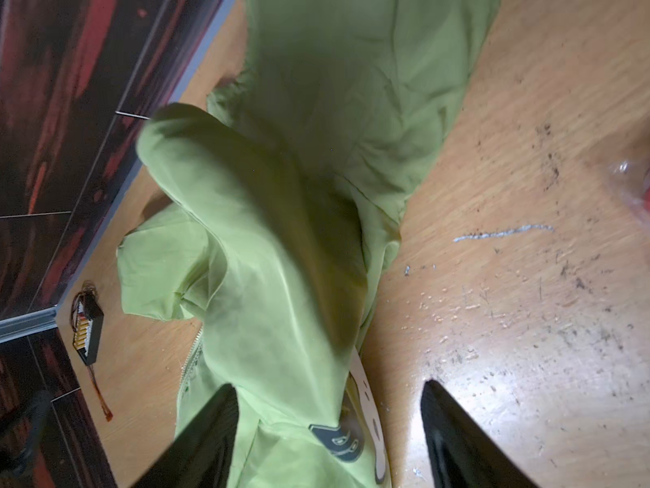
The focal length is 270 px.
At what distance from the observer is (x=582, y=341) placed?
0.637 ft

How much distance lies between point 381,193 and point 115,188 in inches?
19.80

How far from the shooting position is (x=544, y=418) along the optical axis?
21.1cm

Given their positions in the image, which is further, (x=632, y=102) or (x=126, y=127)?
(x=126, y=127)

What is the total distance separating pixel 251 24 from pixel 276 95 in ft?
0.260

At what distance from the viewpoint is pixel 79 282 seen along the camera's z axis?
600mm

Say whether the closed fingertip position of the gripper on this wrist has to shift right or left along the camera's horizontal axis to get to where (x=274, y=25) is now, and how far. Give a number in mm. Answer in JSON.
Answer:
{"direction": "left", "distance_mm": 50}

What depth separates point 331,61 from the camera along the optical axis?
247 millimetres

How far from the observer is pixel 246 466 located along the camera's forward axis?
1.015ft

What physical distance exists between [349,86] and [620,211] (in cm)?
21.4

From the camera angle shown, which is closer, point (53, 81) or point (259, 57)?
point (259, 57)

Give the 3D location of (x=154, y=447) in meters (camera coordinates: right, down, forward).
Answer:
(-0.332, 0.370, 0.533)

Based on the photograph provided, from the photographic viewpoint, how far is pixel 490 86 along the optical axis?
19.9 centimetres

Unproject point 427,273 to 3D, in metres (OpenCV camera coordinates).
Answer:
(0.091, 0.024, 0.239)

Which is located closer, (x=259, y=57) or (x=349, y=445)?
(x=349, y=445)

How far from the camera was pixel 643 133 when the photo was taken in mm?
166

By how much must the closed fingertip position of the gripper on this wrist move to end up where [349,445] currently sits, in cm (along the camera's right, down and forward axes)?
(1.7, 7.8, 9.0)

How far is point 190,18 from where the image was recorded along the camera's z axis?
1.091ft

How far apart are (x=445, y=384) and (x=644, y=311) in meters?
0.144

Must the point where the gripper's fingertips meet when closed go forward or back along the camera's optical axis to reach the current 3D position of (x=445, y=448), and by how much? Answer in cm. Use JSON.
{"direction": "back", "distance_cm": 3.5}

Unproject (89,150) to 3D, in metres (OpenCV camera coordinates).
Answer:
(-0.347, -0.129, 0.401)

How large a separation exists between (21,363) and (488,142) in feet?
3.501

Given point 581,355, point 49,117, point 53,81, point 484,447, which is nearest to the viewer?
point 484,447

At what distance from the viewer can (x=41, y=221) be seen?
461 mm

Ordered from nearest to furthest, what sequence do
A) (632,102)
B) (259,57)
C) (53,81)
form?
1. (632,102)
2. (259,57)
3. (53,81)

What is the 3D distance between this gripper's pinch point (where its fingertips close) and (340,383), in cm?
7.9

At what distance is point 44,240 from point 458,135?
693 millimetres
